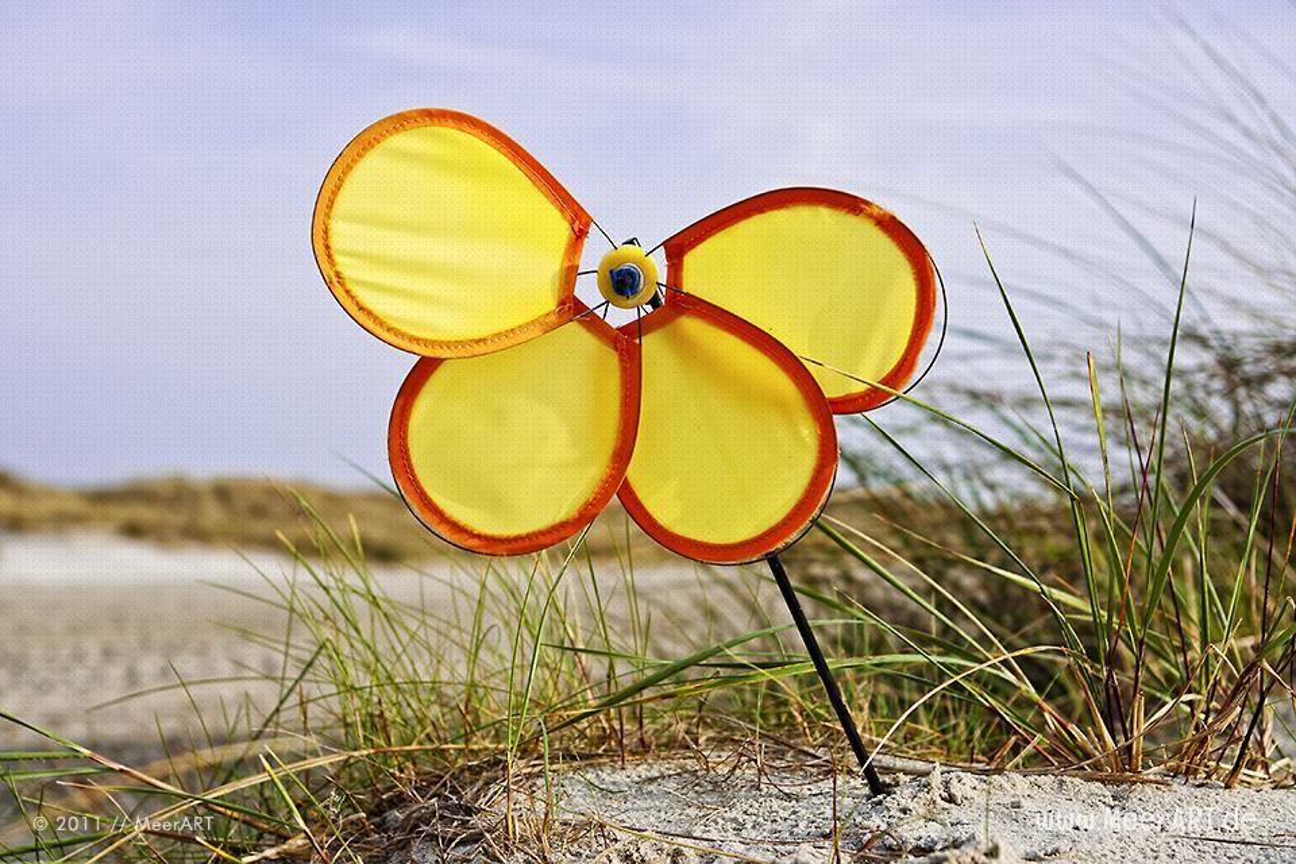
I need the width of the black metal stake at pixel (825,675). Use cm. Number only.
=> 0.6
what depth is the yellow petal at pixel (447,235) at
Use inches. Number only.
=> 33.7
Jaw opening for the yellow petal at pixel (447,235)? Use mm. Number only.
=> 111
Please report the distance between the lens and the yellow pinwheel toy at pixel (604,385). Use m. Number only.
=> 0.849
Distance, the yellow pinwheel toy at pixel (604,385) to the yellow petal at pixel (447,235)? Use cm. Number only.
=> 10.2
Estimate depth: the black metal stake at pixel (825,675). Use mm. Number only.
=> 830
